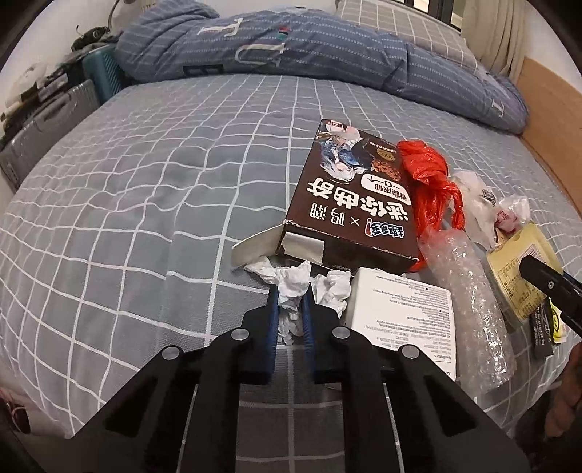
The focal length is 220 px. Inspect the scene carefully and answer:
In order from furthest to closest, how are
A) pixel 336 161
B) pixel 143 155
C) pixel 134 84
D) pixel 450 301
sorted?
1. pixel 134 84
2. pixel 143 155
3. pixel 336 161
4. pixel 450 301

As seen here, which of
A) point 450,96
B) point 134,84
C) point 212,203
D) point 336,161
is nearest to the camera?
point 336,161

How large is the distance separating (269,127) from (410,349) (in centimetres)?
32.0

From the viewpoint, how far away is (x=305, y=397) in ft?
0.344

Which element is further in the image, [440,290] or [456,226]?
[456,226]

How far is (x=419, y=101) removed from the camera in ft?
1.845

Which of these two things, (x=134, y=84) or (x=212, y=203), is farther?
(x=134, y=84)

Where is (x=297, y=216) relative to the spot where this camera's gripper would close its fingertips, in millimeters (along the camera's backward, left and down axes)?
(-3, -5, -48)

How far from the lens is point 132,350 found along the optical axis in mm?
110

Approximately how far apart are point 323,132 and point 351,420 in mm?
211

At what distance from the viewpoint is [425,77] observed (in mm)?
485

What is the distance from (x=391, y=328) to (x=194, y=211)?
17.4cm

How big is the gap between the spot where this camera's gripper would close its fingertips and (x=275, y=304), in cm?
3.1

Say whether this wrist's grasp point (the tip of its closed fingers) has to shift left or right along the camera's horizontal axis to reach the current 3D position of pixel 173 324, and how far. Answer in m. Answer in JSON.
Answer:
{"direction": "left", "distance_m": 0.072}

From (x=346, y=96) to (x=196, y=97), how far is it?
37.1 centimetres

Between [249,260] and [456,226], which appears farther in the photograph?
[456,226]

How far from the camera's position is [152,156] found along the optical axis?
0.244 meters

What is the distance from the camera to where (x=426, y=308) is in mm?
111

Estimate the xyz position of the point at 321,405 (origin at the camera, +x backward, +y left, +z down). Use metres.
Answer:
(-0.102, -0.019, 0.097)

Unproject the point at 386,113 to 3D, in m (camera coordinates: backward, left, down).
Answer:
(-0.424, -0.226, -0.291)

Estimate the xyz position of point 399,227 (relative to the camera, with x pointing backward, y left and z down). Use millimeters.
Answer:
(-138, -74, -8)

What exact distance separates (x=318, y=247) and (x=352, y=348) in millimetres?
77

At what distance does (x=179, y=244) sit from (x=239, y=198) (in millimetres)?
69

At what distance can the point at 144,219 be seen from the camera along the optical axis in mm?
176

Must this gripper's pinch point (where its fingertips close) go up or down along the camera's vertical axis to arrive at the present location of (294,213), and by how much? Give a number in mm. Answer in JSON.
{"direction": "up", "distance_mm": 50}

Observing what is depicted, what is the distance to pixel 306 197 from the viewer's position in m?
0.142

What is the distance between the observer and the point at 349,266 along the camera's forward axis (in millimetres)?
142
